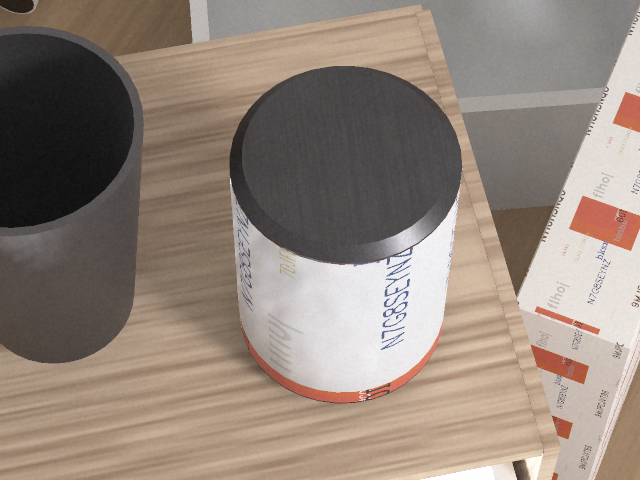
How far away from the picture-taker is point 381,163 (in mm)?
608

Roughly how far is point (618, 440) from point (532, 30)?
31.2cm

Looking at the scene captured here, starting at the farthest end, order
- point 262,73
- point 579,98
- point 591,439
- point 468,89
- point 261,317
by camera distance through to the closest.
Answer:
point 468,89
point 579,98
point 591,439
point 262,73
point 261,317

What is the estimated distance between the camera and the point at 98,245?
621 millimetres

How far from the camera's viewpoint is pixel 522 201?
127.2 centimetres

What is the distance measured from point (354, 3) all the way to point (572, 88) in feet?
0.54

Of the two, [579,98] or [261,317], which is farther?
[579,98]

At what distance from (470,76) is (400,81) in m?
0.71

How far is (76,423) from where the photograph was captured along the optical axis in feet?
2.24

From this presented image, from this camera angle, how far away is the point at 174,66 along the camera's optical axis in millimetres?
760

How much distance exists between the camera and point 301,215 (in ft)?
1.96

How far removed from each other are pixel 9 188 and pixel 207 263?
0.08 meters

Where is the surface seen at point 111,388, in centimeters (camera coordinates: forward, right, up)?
(69.0, -7.5, -5.3)

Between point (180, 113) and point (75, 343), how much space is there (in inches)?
4.48

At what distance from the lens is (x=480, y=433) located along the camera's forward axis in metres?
0.68

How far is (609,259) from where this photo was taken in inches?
35.38

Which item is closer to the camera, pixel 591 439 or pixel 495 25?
pixel 591 439

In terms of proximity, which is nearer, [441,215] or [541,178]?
[441,215]

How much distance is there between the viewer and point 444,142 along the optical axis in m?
0.61

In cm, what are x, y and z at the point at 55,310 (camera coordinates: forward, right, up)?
(65.0, -8.9, -2.4)

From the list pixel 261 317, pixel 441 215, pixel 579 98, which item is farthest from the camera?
pixel 579 98

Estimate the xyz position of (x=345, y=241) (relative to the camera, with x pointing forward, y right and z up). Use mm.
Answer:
(594, 8, 0)

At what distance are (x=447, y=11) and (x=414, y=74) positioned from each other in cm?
60.7
